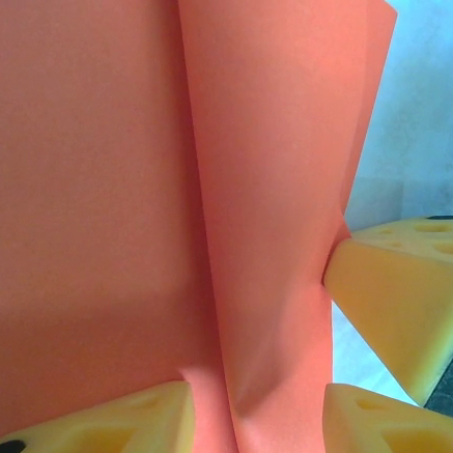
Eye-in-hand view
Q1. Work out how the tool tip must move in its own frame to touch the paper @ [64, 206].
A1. Left by 3.1 centimetres, then up by 5.0 centimetres, then back by 0.8 centimetres.

